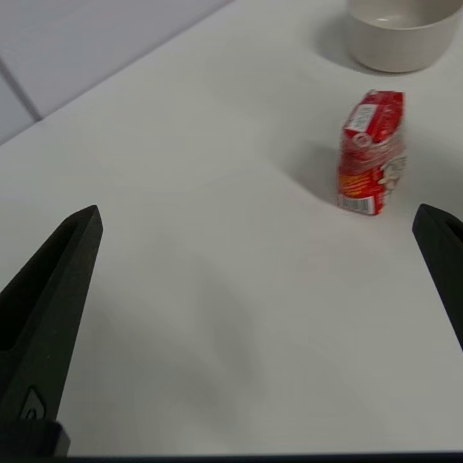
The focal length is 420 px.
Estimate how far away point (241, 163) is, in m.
0.386
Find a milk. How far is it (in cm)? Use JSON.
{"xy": [372, 153], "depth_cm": 28.5}
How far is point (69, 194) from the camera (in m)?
0.403
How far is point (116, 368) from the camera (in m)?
0.300
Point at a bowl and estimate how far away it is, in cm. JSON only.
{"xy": [403, 33], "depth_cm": 37.8}
